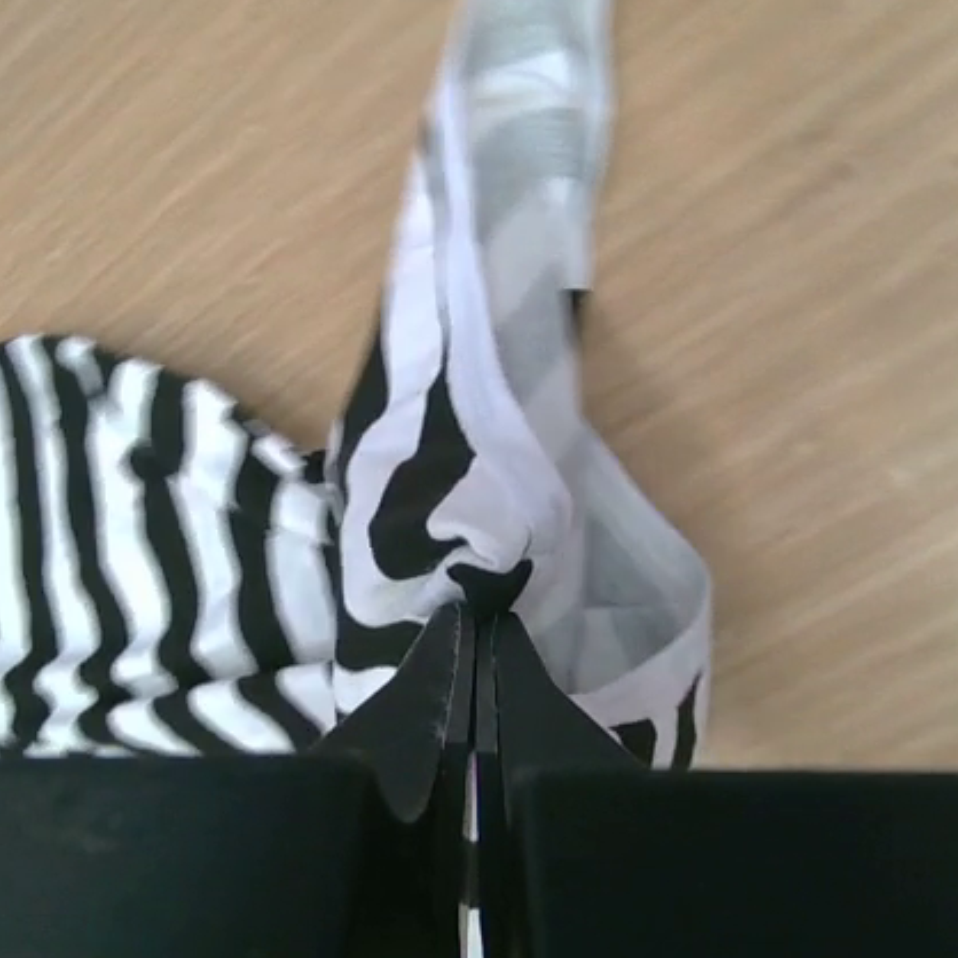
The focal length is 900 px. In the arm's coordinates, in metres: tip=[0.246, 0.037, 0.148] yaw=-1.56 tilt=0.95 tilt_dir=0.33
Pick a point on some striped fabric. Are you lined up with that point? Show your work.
Striped fabric: pixel (74, 558)
Spot straight below the gripper: (655, 595)
Offset right in the picture ≈ -0.238 m
Offset up in the picture ≈ 0.008 m
Picture right, in the arm's axes = (cos(yaw), sin(yaw)) = (cos(-1.56), sin(-1.56)) = (0.011, -1.000)
Picture up, in the arm's axes = (-sin(yaw), cos(yaw)) = (1.000, 0.011)
Move = offset right × picture right + offset up × picture up = -0.238 × (0.011, -1.000) + 0.008 × (1.000, 0.011) = (0.005, 0.238) m
New position = tip + move = (0.246, 0.037) + (0.005, 0.238) = (0.251, 0.275) m
Distance to move = √(0.005² + 0.238²) = 0.238 m
Lined up (within 0.02 m)? 0.238 ≥ 0.02, so no
